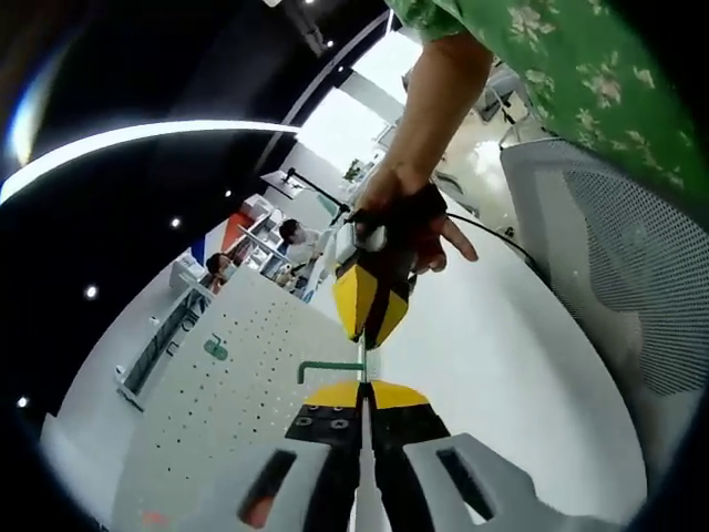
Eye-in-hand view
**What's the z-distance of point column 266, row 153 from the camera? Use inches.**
Approximately 171.4 inches

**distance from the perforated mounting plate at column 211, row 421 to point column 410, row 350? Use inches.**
Approximately 15.0 inches

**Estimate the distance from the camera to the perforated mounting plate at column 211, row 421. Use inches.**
Approximately 9.5 inches

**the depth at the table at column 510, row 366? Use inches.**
Approximately 9.5 inches

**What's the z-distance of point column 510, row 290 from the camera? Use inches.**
Approximately 12.2 inches

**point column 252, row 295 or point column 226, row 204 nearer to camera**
Point column 252, row 295

